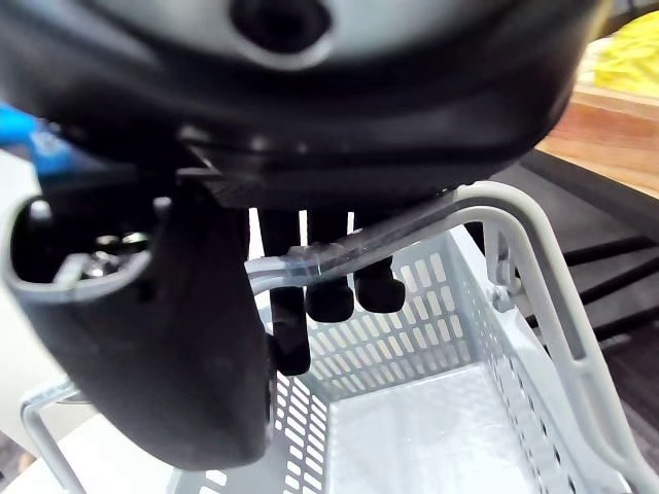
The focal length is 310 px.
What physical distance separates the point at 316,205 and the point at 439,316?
0.298 m

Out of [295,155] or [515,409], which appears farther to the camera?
[515,409]

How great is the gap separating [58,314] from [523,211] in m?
0.106

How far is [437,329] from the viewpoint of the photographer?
1.113ft

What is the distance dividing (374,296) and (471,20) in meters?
0.099

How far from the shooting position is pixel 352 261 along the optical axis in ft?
0.319

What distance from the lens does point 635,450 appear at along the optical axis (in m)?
0.094

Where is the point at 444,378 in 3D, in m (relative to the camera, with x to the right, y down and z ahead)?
(0.124, 0.144, 0.356)

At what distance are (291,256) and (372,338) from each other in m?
0.277

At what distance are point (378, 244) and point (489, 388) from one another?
0.994 ft

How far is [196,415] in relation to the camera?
6.4cm

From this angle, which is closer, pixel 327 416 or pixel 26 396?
pixel 26 396

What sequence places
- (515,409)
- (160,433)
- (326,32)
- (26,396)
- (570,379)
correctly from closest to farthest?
1. (326,32)
2. (160,433)
3. (570,379)
4. (26,396)
5. (515,409)

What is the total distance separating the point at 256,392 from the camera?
0.079m

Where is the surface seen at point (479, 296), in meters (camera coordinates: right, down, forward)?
(0.106, 0.033, 0.231)

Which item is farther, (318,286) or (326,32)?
(318,286)

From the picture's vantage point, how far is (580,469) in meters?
0.125

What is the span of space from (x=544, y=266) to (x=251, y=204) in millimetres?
87

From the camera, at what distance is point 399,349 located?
0.359m

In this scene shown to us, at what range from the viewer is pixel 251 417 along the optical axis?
77mm

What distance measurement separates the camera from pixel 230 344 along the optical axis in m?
0.066

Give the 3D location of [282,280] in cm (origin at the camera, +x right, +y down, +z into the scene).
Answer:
(-1.7, 0.9, 10.2)

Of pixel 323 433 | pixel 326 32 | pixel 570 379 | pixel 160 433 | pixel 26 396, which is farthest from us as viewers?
pixel 323 433
